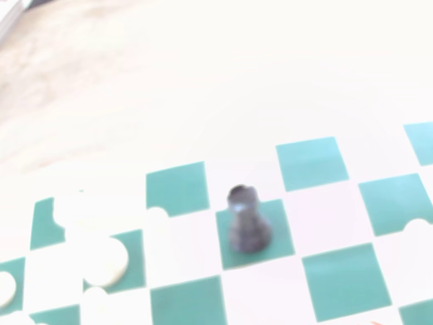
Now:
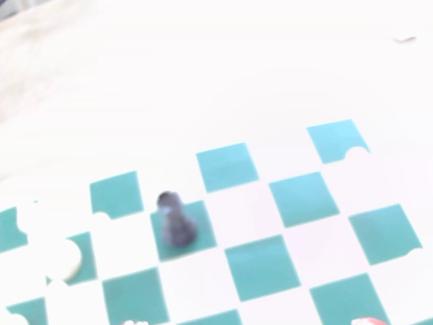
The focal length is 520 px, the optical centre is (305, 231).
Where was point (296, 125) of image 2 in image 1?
[385, 120]
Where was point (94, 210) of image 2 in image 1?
[149, 204]
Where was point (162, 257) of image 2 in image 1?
[227, 264]
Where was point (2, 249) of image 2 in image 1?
[34, 245]
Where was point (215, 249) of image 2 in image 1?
[291, 257]
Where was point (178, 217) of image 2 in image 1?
[252, 217]
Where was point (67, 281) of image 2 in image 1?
[107, 288]
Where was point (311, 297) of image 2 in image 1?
[400, 318]
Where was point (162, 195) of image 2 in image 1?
[235, 189]
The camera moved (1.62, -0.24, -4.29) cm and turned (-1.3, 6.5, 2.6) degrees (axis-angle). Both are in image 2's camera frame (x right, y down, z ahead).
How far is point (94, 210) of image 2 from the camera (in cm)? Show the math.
Match in image 1: (149, 204)
Lens distortion: too large to triangulate
Depth by eye ≈ 29.8 cm
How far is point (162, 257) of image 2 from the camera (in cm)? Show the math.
Match in image 1: (227, 264)
Lens distortion: too large to triangulate
Depth by eye ≈ 28.2 cm
